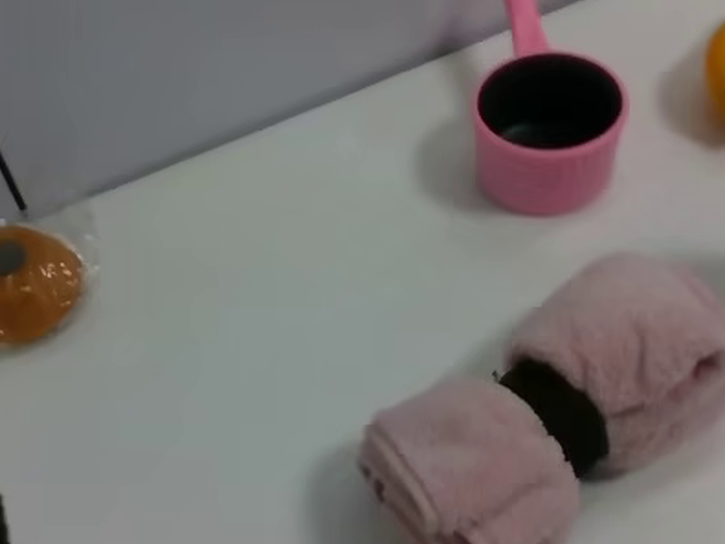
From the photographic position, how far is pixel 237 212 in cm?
63.1

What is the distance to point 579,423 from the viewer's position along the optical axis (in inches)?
18.55

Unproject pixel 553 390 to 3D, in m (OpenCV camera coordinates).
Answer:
(0.081, 0.050, 0.474)

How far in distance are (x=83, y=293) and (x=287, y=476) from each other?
6.42 inches

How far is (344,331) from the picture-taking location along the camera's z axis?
0.576 metres

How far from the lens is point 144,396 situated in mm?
562

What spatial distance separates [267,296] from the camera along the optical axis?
23.38 inches

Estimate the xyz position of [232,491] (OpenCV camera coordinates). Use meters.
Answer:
(-0.062, 0.104, 0.526)

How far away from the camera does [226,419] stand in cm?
54.9

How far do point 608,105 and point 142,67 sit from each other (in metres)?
0.252

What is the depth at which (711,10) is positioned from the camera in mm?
734

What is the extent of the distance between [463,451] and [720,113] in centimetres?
32.6

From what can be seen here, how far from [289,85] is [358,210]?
0.315 feet

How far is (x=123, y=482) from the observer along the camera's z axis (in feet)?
1.748

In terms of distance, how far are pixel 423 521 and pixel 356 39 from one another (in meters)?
0.327

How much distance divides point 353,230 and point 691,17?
0.930 feet

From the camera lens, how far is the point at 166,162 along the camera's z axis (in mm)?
663

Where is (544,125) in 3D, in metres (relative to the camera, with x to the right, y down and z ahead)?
(0.101, -0.081, 0.623)
